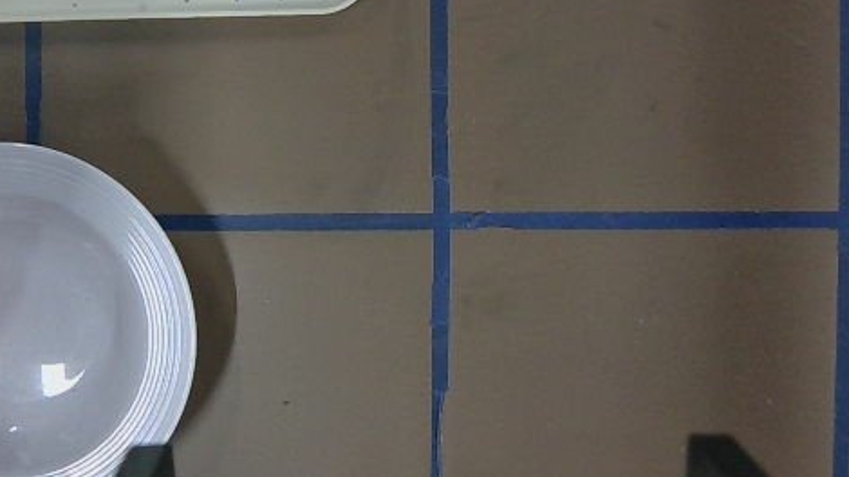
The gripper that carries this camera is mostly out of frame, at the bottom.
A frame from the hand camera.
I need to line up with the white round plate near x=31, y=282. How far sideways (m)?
Left 0.212 m.
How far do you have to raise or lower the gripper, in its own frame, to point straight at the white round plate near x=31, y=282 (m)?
Down 0.056 m.
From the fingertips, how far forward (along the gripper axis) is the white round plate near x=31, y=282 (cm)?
33.8 cm.
